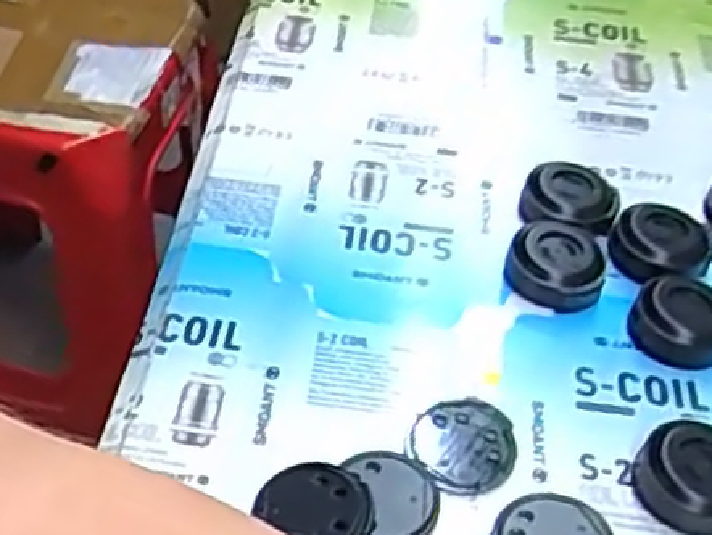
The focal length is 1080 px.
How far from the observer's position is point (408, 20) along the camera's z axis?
455 mm

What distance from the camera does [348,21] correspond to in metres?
0.449

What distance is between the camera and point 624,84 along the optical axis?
431 millimetres

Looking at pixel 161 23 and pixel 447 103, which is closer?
pixel 447 103

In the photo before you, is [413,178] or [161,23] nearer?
[413,178]

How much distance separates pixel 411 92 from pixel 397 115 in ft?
0.050

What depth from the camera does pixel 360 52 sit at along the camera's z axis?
0.437 meters

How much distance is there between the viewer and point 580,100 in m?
0.422

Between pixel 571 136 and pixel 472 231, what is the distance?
6.8 centimetres

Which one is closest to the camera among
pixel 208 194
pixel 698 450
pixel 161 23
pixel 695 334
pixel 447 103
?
pixel 698 450

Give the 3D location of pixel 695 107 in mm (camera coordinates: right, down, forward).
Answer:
(131, -62, 425)

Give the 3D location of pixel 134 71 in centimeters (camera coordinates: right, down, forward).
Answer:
(-19.1, -16.9, 91.6)

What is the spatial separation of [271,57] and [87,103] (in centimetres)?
49.6

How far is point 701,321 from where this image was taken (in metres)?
0.330

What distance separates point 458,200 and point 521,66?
88 mm

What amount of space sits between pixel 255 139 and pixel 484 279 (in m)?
0.102

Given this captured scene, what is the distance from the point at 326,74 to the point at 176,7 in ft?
2.076

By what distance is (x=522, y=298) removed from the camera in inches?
13.41

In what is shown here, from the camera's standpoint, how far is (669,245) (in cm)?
34.9

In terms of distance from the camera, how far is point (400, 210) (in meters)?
0.368

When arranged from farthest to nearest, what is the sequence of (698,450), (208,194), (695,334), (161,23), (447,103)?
(161,23)
(447,103)
(208,194)
(695,334)
(698,450)

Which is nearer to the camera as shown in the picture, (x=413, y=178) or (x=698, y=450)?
(x=698, y=450)

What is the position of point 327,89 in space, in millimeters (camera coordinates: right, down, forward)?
(-11, -69, 417)
